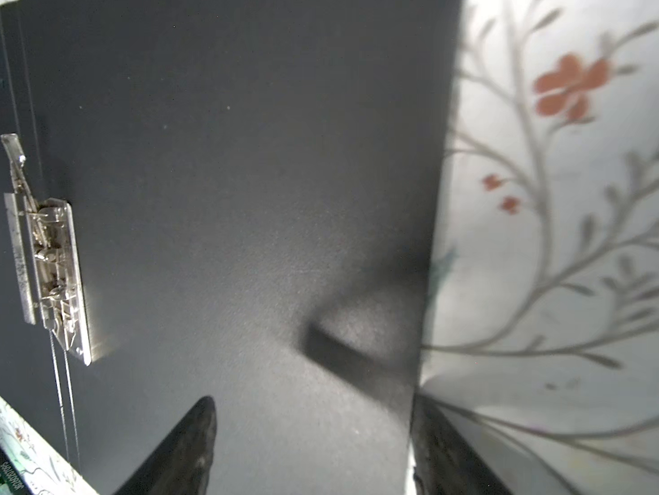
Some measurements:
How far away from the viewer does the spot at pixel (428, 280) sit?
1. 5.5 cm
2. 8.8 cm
2
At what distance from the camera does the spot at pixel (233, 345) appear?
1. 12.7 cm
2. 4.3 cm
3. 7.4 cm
1
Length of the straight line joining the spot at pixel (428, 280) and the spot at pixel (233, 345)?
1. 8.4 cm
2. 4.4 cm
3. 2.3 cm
1
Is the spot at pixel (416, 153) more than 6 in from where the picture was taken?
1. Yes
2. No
2
